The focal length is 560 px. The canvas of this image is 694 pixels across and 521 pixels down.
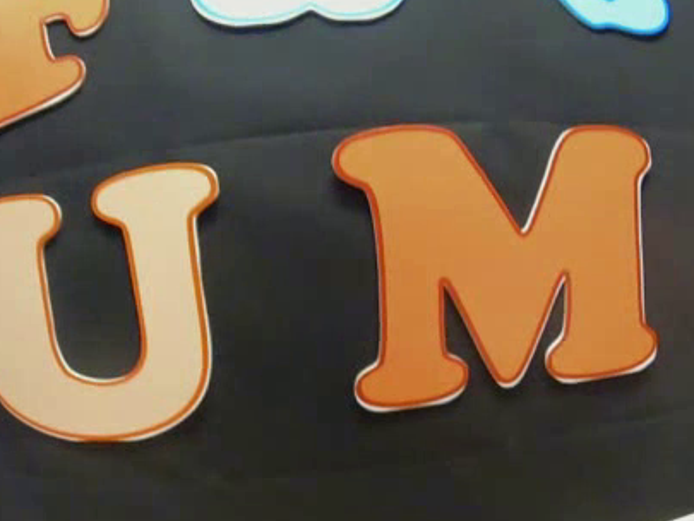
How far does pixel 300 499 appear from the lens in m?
0.525

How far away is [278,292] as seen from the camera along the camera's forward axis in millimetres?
522

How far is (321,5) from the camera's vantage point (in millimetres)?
532

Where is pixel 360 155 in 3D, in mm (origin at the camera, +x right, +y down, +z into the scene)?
(15, -117, 529)

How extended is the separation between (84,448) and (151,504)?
0.333ft

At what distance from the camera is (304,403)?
0.526 metres

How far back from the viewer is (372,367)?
20.94 inches

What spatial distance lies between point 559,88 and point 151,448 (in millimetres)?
623

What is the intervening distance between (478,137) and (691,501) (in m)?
0.610

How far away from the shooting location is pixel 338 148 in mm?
525

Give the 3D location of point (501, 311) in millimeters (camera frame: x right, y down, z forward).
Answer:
(159, 55, 546)

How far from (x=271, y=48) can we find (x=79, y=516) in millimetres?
608

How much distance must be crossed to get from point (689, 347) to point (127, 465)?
67.6 centimetres

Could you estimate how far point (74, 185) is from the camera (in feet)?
1.628

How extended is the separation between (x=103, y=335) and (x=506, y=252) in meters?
0.417

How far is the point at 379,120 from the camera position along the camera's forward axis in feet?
1.750

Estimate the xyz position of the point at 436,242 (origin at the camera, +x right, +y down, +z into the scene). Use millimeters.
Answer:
(88, -21, 538)

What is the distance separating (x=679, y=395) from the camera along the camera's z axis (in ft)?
1.901
